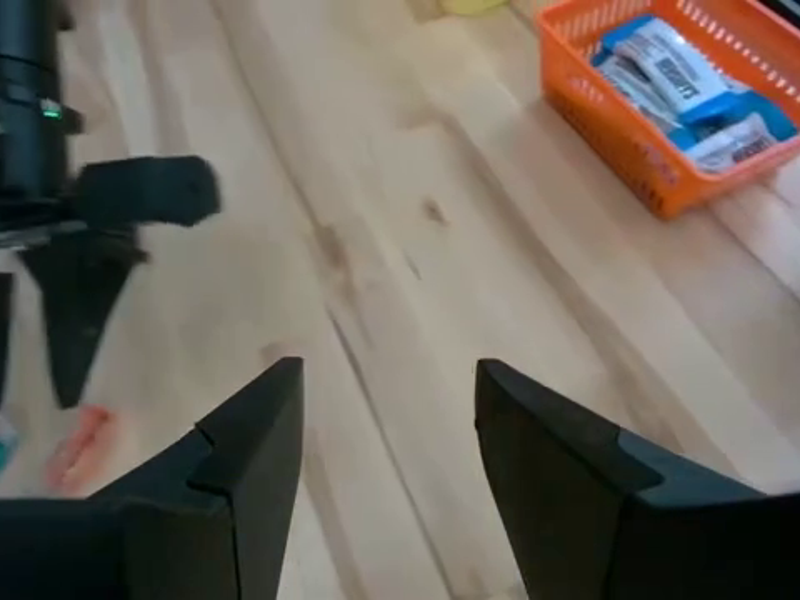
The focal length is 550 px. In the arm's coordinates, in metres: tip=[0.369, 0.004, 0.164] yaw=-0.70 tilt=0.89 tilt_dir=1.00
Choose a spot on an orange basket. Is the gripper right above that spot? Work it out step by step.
Orange basket: pixel (687, 92)
Spot straight below the gripper: (430, 516)
Offset right in the picture ≈ 0.166 m
Offset up in the picture ≈ 0.222 m
Picture right, in the arm's axes = (cos(yaw), sin(yaw)) = (cos(-0.70), sin(-0.70)) = (0.765, -0.644)
Picture up, in the arm's axes = (-sin(yaw), cos(yaw)) = (0.644, 0.765)
Move = offset right * picture right + offset up * picture up = 0.166 * (0.765, -0.644) + 0.222 * (0.644, 0.765) = (0.270, 0.063) m
Goal = tip + move = (0.369, 0.004) + (0.270, 0.063) = (0.639, 0.067) m
Distance to move = sqrt(0.270^2 + 0.063^2) = 0.277 m
Lined up (within 0.02 m)? 0.277 >= 0.02, so no
